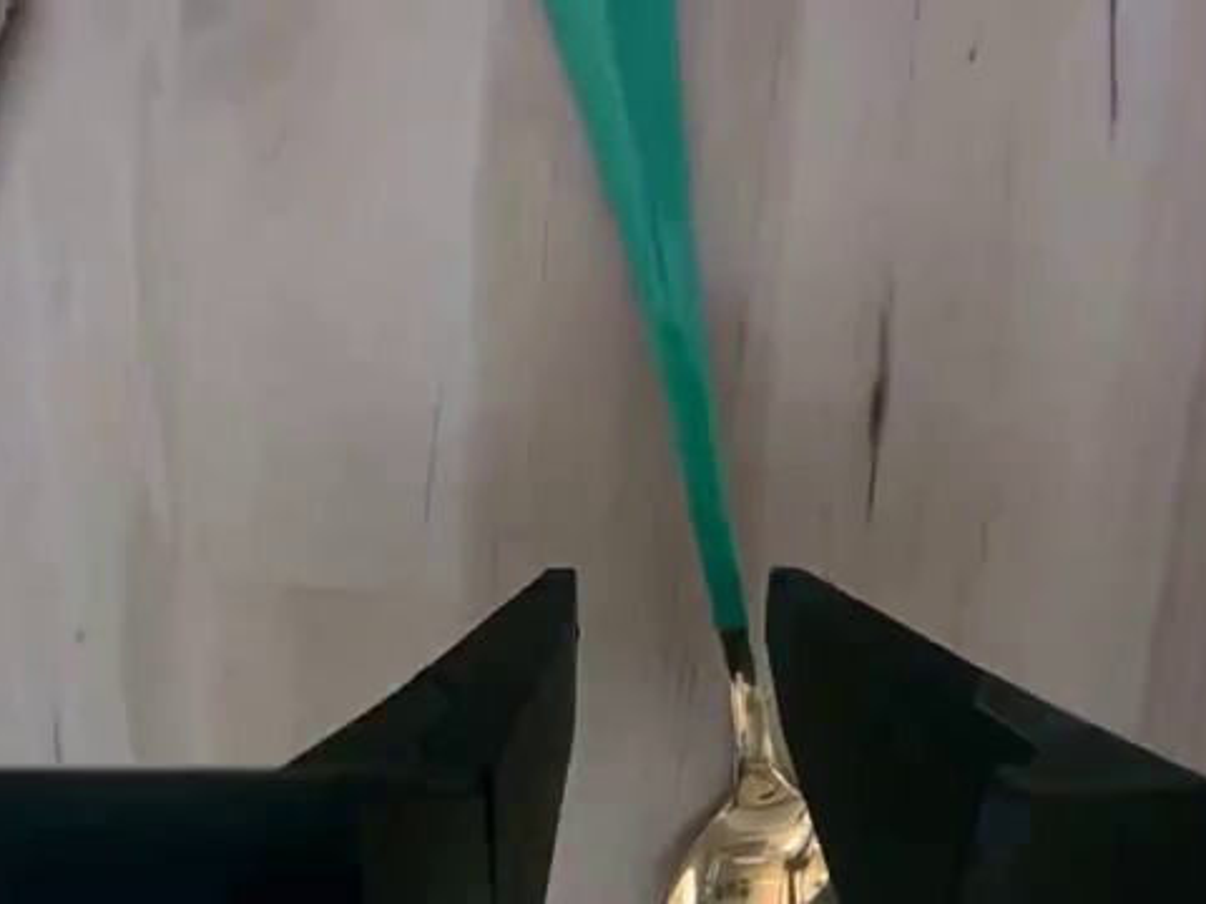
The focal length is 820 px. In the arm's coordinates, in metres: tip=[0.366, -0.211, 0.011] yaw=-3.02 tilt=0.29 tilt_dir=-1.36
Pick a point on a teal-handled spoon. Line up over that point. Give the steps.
Teal-handled spoon: at (669, 300)
Spot straight below the gripper: (661, 574)
Gap right in the picture ~ 0.000 m
Gap up in the picture ~ 0.040 m
Picture right, in the arm's axes = (cos(yaw), sin(yaw)) = (cos(-3.02), sin(-3.02)) = (-0.993, -0.121)
Picture up, in the arm's axes = (-sin(yaw), cos(yaw)) = (0.121, -0.993)
Move = gap right * picture right + gap up * picture up = 0.000 * (-0.993, -0.121) + 0.040 * (0.121, -0.993) = (0.005, -0.040) m
New position = tip + move = (0.366, -0.211) + (0.005, -0.040) = (0.371, -0.251) m
Distance to move = sqrt(0.005**2 + (-0.040)**2) = 0.040 m
Lined up to begin with (within 0.02 m)? 0.040 >= 0.02, so no
